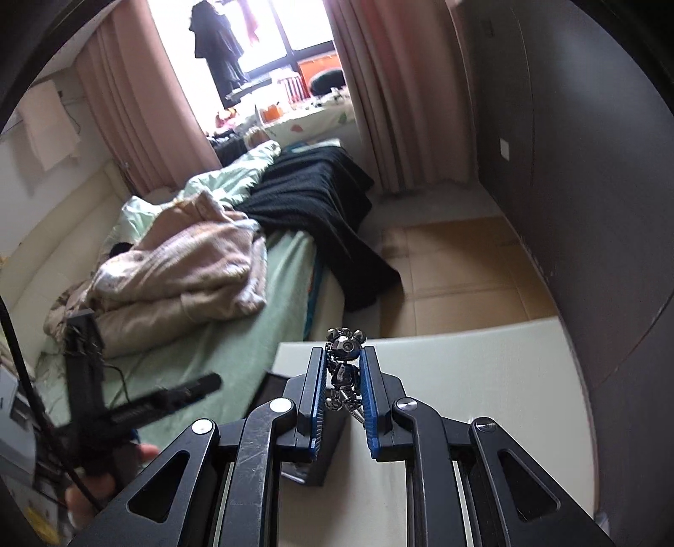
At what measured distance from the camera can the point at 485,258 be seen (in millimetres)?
967

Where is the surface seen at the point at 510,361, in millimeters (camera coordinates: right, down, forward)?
(216, 92, 269)

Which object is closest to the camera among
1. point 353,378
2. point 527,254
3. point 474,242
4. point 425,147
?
point 353,378

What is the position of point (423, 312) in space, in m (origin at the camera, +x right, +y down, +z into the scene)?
(0.294, 0.085, 0.887)

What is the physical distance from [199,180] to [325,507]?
1.322 meters

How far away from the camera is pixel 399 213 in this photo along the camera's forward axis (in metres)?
1.365

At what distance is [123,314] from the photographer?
493 mm

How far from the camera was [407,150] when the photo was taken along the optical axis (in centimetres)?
127.7

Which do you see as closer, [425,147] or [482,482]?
[482,482]

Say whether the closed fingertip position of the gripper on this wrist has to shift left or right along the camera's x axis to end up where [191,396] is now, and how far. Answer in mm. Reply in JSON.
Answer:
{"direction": "left", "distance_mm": 120}

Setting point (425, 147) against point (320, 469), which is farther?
point (425, 147)

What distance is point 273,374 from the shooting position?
0.984 feet

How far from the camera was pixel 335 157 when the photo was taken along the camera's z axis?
100.4 cm

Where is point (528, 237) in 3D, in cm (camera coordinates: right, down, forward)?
(80.3, -21.8, 87.9)

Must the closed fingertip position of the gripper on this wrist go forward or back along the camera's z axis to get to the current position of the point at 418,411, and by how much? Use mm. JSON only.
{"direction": "back", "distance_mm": 57}

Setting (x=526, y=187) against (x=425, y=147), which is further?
(x=425, y=147)

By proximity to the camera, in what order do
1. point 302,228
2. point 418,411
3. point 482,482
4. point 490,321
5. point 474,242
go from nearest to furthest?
point 482,482, point 418,411, point 302,228, point 490,321, point 474,242

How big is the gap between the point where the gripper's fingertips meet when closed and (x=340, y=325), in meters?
0.671

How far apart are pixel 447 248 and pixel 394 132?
2.303 feet

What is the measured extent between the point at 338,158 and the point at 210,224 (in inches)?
26.63

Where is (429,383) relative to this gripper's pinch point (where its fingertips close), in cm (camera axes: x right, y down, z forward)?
(10.8, 7.9, 16.3)

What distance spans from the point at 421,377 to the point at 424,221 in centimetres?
110.7

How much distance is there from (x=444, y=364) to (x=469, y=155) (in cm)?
143.4

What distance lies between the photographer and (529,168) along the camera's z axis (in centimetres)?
72.9

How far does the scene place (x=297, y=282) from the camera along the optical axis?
543 millimetres

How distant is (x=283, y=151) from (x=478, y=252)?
1151 millimetres

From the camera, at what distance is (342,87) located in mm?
1200
